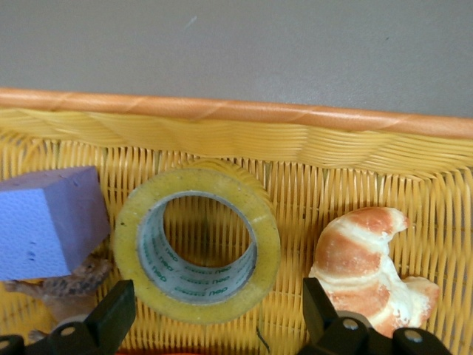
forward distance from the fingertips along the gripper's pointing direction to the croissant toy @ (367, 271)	2 cm
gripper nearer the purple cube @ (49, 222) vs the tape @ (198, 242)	the tape
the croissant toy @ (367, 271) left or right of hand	right
